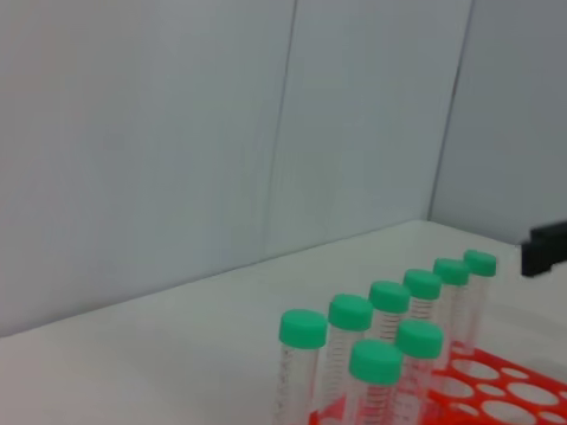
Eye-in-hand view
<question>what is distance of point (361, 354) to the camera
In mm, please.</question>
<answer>~292 millimeters</answer>
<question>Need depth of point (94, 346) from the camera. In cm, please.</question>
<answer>~51.6 centimeters</answer>
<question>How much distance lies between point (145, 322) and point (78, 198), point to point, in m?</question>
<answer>~0.111 meters</answer>
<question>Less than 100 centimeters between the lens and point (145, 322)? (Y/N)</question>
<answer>Y</answer>
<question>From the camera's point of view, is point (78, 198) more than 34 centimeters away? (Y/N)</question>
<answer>Y</answer>
